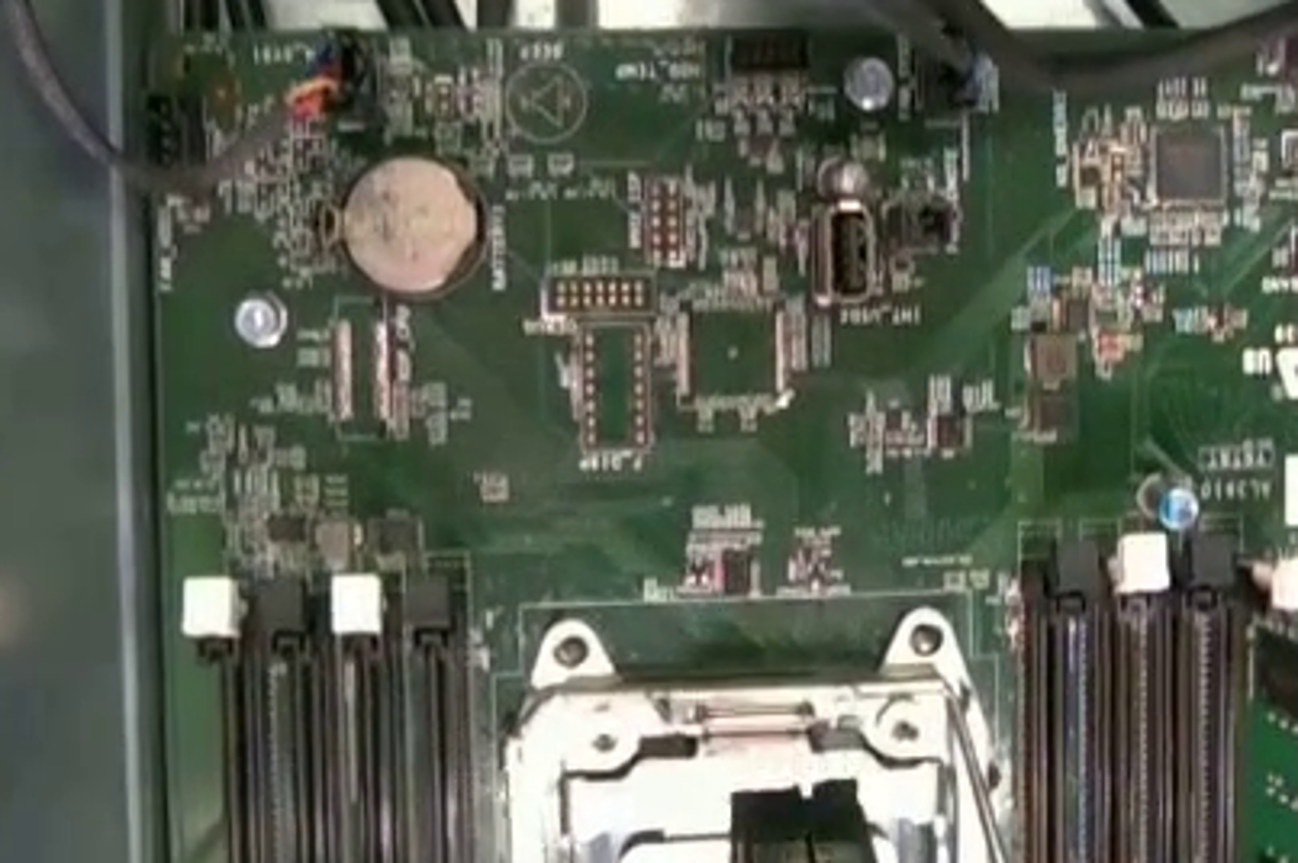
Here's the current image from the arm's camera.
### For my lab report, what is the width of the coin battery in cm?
2.1 cm

